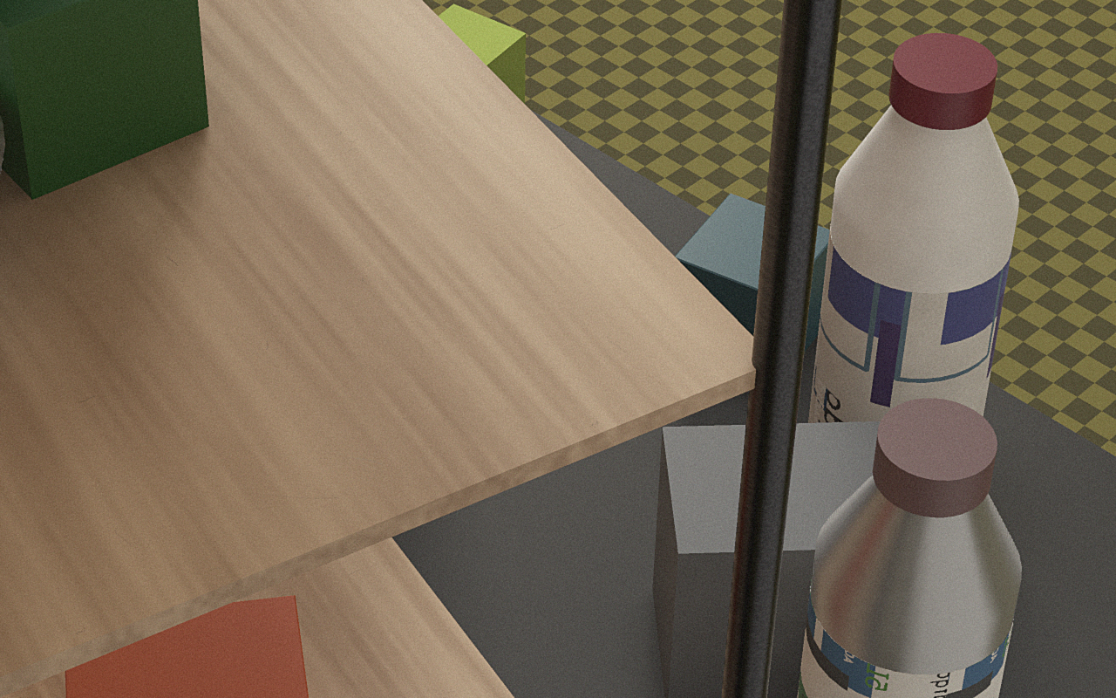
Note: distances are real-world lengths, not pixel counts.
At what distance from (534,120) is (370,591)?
0.750 ft

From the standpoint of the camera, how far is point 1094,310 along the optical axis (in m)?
2.016

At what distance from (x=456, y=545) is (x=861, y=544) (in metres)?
0.192

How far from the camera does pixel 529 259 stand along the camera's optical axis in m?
0.579

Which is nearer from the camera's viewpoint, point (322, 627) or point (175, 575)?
point (175, 575)

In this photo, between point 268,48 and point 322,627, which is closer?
point 268,48

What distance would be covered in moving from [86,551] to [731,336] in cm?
14.6

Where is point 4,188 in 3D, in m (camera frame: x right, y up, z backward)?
(-0.127, 0.037, -0.595)

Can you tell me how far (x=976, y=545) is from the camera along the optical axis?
0.659 m

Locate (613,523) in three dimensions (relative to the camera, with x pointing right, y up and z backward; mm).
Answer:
(18, -56, -830)

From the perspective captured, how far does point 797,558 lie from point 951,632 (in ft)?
0.248

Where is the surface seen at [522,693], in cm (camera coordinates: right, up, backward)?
(-1.1, -10.3, -77.7)

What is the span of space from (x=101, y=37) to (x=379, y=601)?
0.877 feet

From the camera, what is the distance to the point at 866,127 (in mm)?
2187

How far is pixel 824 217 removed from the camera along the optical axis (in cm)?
209.5

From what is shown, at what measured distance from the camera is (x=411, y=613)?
793 millimetres

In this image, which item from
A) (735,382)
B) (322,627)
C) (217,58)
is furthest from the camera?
(322,627)

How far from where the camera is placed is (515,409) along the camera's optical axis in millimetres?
542

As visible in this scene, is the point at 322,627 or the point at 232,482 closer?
the point at 232,482

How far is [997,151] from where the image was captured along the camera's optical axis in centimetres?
76.8

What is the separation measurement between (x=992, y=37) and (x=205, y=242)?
1.786m

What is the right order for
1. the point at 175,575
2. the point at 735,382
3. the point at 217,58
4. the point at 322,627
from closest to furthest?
the point at 175,575 < the point at 735,382 < the point at 217,58 < the point at 322,627

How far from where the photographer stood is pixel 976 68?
2.455 feet
